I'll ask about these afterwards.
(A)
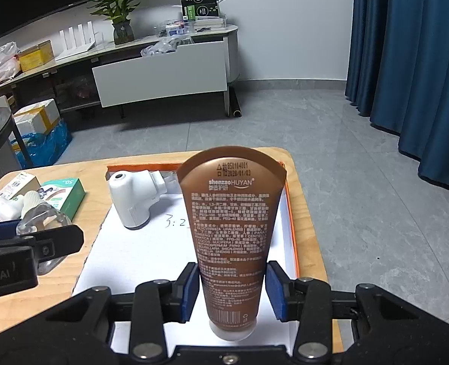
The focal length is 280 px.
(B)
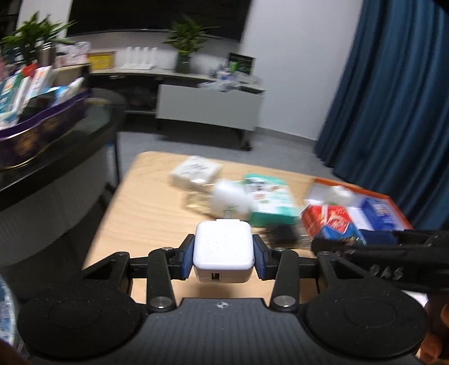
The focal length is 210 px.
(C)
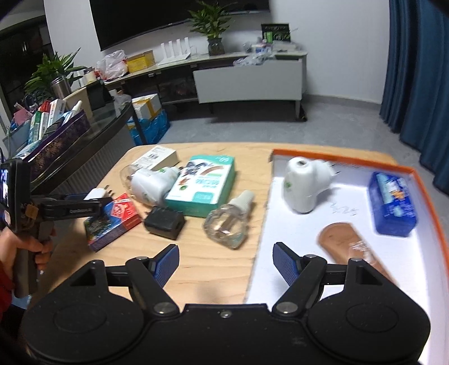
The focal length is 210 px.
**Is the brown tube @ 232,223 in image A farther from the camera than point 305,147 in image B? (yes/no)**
no

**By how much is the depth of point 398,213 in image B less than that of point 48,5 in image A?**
824 millimeters

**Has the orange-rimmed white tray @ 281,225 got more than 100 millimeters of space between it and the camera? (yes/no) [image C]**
yes

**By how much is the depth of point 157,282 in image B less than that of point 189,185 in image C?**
200 millimeters

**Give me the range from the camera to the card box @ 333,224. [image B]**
roughly 178 millimeters

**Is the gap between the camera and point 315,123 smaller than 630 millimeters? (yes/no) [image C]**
no

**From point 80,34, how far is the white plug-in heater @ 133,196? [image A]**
roughly 1533 millimeters

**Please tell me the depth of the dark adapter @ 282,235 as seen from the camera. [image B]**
roughly 268 millimeters

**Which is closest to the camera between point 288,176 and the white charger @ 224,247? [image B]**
the white charger @ 224,247

